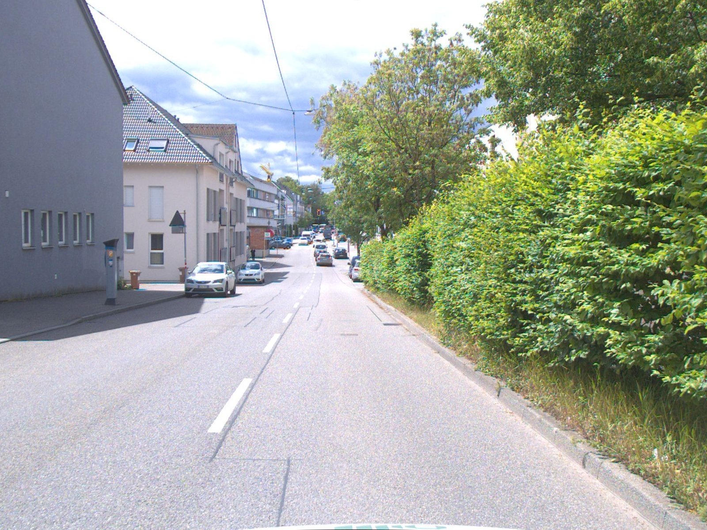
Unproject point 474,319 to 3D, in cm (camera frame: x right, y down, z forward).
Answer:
(167, 72, 987)

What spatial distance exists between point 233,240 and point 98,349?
49974 mm

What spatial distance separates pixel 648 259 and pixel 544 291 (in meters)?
1.85

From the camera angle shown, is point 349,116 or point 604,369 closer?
point 604,369

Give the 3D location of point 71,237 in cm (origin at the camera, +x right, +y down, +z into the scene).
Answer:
(-1095, -102, 2769)

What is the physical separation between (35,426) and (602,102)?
975cm

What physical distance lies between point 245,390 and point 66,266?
20.9 meters

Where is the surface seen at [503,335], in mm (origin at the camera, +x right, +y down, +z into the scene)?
(1839, 819, 8749)

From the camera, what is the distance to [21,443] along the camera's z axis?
6047 mm

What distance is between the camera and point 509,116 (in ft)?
44.5

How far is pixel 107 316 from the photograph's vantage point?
19.6 meters

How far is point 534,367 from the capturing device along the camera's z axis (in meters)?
7.71

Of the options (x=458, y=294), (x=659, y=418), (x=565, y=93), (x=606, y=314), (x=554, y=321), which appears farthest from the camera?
(x=458, y=294)

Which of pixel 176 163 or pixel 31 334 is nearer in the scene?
pixel 31 334

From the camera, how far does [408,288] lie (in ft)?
63.5

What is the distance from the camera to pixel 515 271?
8035mm

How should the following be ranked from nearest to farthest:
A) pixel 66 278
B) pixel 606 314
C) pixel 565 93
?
pixel 606 314 < pixel 565 93 < pixel 66 278

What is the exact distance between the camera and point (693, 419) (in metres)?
5.10

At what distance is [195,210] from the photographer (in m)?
46.8

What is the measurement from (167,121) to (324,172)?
837 inches

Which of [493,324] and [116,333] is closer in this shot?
[493,324]

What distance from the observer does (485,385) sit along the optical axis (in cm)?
905

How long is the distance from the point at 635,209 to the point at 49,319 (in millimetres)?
15645
